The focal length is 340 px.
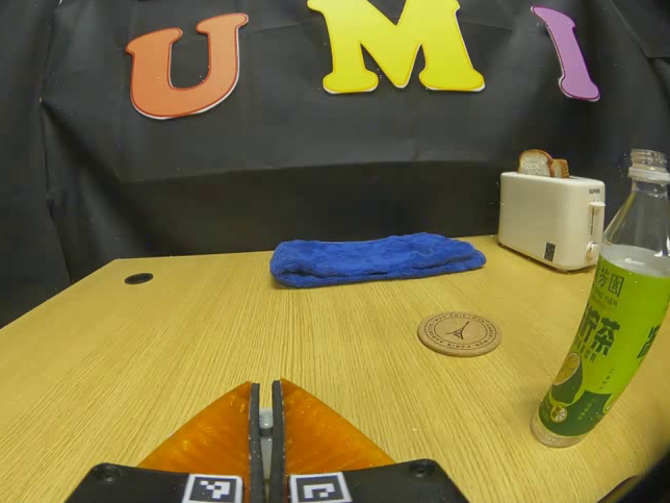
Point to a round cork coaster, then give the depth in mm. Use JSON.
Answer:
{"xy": [459, 333], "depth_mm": 283}

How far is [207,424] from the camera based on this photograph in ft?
0.332

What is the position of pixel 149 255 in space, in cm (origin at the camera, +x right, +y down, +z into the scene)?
(-40.3, 1.2, 63.7)

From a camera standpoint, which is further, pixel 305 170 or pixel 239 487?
pixel 305 170

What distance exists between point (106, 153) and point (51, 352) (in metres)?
0.542

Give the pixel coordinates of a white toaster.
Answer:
[551, 220]

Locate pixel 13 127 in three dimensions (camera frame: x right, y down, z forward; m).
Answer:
(-0.720, -0.338, 0.428)

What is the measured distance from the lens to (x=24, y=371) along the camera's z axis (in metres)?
0.184

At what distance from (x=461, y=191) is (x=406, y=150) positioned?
0.136 metres

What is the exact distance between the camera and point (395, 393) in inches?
8.47

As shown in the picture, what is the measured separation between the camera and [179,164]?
57.1 centimetres

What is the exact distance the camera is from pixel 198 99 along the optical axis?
55.2cm

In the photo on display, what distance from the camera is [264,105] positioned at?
0.553m

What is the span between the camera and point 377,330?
0.312 metres

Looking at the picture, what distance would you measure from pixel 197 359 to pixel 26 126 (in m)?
0.775

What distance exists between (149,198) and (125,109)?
0.248 m

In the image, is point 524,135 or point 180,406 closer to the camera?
point 180,406

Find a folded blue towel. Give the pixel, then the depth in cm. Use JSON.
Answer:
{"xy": [377, 258], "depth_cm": 47.5}

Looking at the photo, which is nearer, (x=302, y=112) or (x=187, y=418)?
(x=187, y=418)

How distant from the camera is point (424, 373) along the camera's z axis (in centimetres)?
23.7
